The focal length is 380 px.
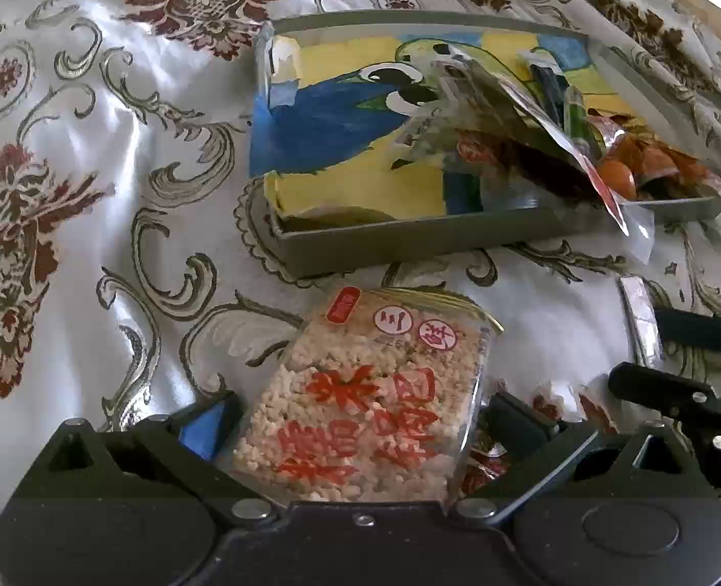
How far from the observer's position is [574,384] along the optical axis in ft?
0.465

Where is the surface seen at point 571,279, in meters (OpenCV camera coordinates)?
(0.112, -0.008, 0.182)

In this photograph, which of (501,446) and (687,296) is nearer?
(501,446)

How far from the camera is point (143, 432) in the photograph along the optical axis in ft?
0.271

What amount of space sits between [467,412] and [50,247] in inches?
7.74

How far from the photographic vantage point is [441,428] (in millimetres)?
112

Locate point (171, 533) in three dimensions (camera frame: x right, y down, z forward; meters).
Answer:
(-0.031, 0.039, 0.048)

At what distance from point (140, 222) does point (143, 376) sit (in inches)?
3.64

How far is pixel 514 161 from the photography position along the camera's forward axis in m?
0.168

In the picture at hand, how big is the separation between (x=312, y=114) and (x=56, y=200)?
179 mm

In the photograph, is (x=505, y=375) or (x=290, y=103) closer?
(x=505, y=375)

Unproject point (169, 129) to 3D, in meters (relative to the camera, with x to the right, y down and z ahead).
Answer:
(-0.138, -0.119, 0.234)

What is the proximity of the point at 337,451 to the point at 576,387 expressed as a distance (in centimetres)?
10.3

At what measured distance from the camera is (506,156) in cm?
17.1

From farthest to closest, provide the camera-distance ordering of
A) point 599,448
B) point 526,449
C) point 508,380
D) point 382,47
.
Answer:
point 382,47, point 508,380, point 526,449, point 599,448

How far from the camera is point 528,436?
100 millimetres

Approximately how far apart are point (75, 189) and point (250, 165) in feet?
0.427

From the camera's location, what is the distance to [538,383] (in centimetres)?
14.2

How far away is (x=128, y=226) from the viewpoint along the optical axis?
16.2 cm

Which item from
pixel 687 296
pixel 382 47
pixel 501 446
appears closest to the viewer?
pixel 501 446

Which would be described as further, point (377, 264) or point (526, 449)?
point (377, 264)

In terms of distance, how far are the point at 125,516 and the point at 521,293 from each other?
181 millimetres

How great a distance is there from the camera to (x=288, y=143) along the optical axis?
198 millimetres
